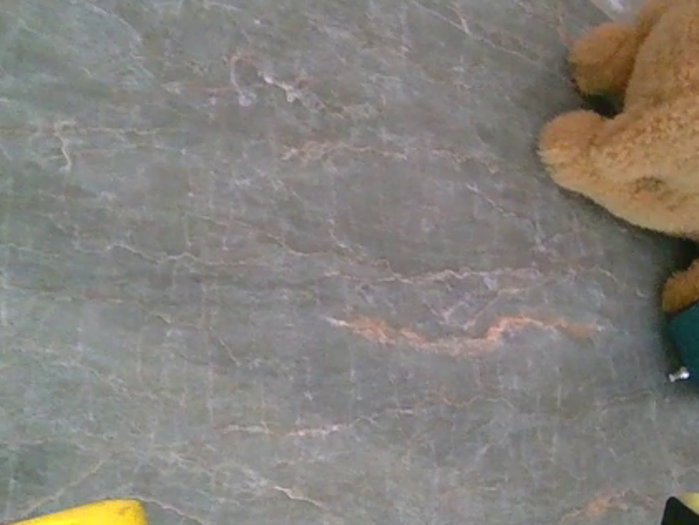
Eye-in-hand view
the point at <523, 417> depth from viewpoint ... 34 cm
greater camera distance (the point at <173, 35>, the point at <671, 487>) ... The point at <671, 487>
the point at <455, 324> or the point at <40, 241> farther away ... The point at <455, 324>
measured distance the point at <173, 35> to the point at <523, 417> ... 26 cm
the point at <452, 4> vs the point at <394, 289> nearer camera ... The point at <394, 289>
